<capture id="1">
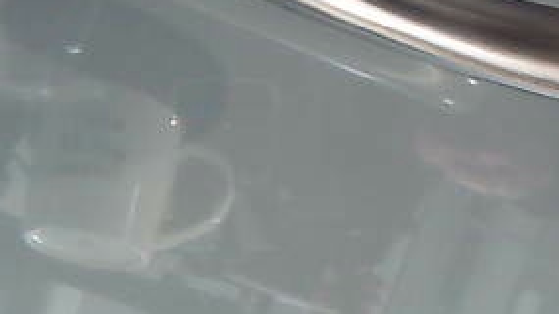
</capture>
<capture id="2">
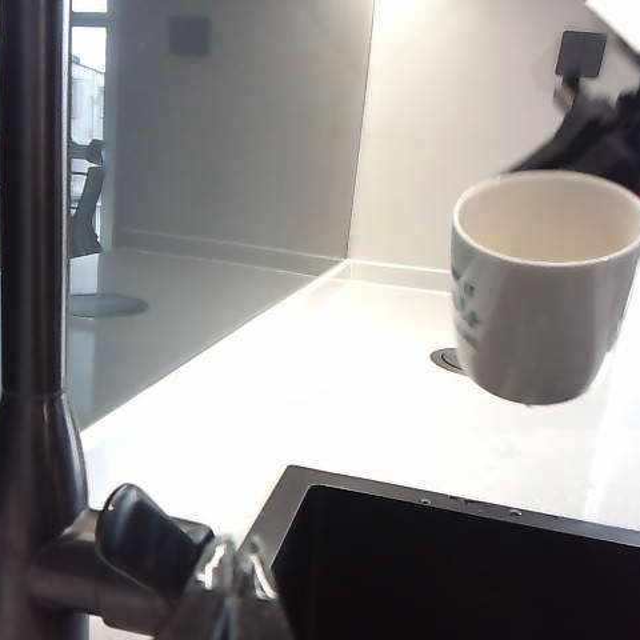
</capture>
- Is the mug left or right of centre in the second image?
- right
